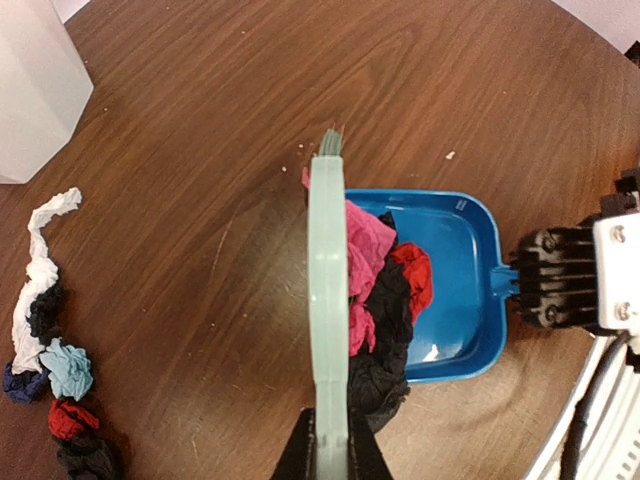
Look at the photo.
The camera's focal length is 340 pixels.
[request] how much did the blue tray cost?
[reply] I can't tell its price from a photo.
[request] Distance from camera: which is greater, pixel (539, 225) or the brush at (328, 290)?
[reply] Pixel (539, 225).
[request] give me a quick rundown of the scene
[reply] A long pale green tool held by a dark gripper reaches over a blue dustpan-like tray with crumpled pink, black and red pieces at its edge. More crumpled pieces in white, black, blue and red lie off to the left. A black mechanical part and some white equipment are on the right.
[request] If you measured straight from the table at (199, 120) to the brush at (328, 290) with a ruler, what would you get?
[reply] 9 inches.
[request] How far is pixel (547, 452) from where the picture was taken?
[reply] 7 inches.
[request] Pixel (373, 299) or pixel (63, 247), farther from camera?
[reply] Pixel (63, 247).
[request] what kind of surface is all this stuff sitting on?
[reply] A brown wood-grain surface
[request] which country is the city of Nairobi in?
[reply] Kenya
